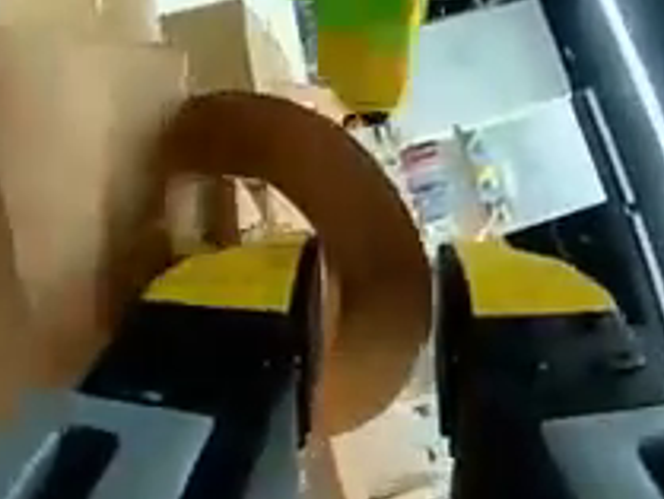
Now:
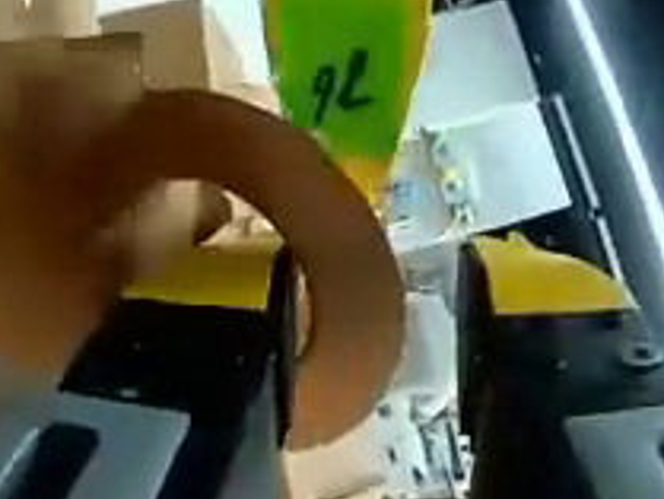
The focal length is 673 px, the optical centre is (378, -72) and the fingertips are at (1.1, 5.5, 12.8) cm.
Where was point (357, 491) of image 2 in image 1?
[402, 490]
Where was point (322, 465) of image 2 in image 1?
[369, 464]
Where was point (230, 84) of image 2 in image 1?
[272, 82]
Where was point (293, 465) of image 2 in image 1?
[344, 464]
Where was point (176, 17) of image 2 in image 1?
[220, 19]
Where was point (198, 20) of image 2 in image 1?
[241, 22]
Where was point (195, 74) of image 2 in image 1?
[239, 74]
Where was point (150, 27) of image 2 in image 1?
[196, 28]
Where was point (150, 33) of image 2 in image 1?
[196, 33]
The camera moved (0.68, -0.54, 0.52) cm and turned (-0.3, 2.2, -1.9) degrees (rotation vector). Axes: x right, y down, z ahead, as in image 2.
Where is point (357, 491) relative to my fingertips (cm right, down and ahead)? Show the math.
Same point in image 1: (402, 490)
Lens distortion: too large to triangulate
Depth by eye ~ 22.4 cm
Right of the camera ~ -1.0 cm
Down from the camera ~ 25.3 cm
Offset = (right, down, depth) - fingertips = (-1.0, 25.3, 22.4) - (1.1, 5.5, 12.8) = (-2.1, 19.8, 9.6) cm
Would closing now pinch that exact spot? no
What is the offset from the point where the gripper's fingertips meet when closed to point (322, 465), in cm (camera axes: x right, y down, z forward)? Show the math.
Same point in image 1: (369, 464)
Lens distortion: too large to triangulate
Depth by eye ~ 22.2 cm
Right of the camera ~ -2.4 cm
Down from the camera ~ 23.3 cm
Offset = (right, down, depth) - fingertips = (-2.4, 23.3, 22.2) - (1.1, 5.5, 12.8) = (-3.5, 17.8, 9.4) cm
Would closing now pinch that exact spot? no
